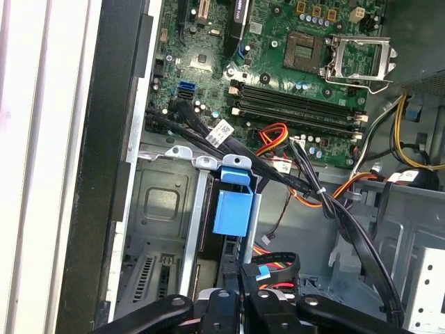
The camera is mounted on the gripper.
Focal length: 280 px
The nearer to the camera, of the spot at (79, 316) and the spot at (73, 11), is the spot at (79, 316).
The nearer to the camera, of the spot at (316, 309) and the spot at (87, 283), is the spot at (316, 309).
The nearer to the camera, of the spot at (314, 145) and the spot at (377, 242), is the spot at (377, 242).
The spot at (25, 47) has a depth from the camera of 285 mm.
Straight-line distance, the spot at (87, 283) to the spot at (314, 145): 261 mm.
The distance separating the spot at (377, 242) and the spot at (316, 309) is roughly 205 mm.
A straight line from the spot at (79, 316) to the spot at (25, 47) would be 283 mm long.
